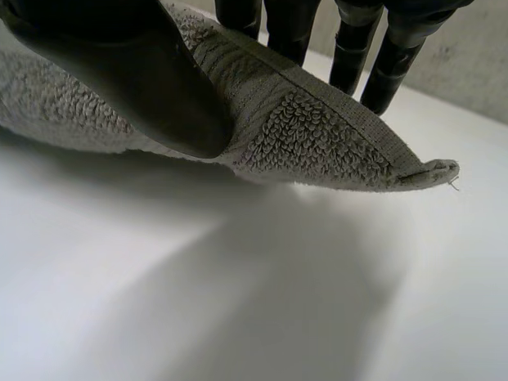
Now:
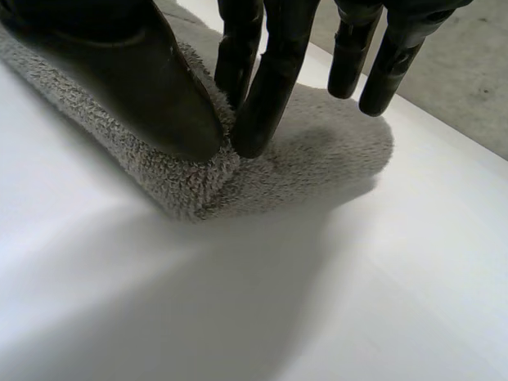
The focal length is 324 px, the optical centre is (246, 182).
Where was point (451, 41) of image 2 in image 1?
out of view
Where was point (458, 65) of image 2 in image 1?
out of view
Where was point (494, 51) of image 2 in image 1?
out of view
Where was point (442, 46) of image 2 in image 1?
out of view
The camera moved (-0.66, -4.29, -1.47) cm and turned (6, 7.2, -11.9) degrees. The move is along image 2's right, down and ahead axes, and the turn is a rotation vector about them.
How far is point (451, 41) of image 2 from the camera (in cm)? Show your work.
In image 1: out of view, so can't triangulate
Estimated depth ≈ 55.1 cm
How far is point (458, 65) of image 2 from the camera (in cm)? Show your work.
In image 1: out of view, so can't triangulate
Estimated depth ≈ 54.9 cm
